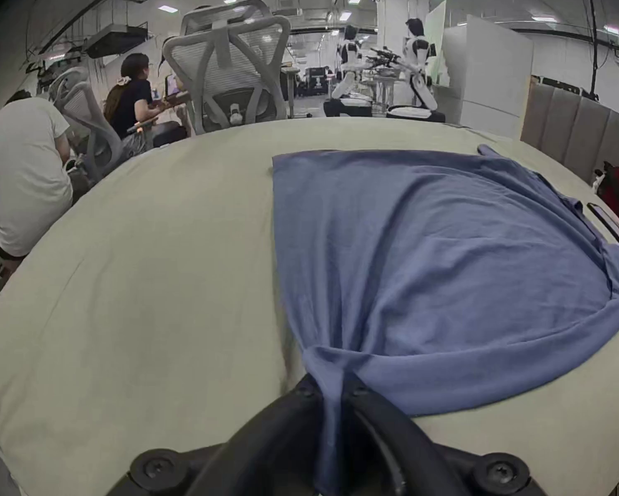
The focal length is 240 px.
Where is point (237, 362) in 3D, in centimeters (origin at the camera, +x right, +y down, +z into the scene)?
(-5.0, 7.6, 14.3)

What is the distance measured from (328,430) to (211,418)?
3.29 inches

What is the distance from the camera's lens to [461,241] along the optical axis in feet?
0.676

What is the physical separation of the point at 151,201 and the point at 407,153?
483 millimetres

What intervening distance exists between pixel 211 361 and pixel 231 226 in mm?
167

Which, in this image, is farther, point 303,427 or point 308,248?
point 308,248

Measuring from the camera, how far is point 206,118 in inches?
37.85

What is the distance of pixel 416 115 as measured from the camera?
7.466ft

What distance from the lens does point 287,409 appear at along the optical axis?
0.238 feet

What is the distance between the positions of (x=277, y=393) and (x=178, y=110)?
1712 millimetres

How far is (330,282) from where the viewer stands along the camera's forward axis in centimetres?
18.7

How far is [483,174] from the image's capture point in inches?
13.93

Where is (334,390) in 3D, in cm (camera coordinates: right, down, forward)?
(1.0, 6.0, 8.7)

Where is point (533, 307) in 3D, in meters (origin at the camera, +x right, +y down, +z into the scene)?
(0.197, 0.046, 0.140)

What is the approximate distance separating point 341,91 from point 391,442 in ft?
12.685

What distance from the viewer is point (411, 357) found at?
0.395 ft

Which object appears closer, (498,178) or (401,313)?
(401,313)

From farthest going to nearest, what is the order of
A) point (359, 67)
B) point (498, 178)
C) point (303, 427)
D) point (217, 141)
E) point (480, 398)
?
point (359, 67), point (217, 141), point (498, 178), point (480, 398), point (303, 427)

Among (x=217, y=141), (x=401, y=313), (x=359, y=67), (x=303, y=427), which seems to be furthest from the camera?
(x=359, y=67)

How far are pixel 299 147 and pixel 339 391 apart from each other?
51.5 centimetres

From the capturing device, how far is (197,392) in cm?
12.7

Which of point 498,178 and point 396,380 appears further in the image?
point 498,178

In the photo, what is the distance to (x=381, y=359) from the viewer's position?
12.2cm
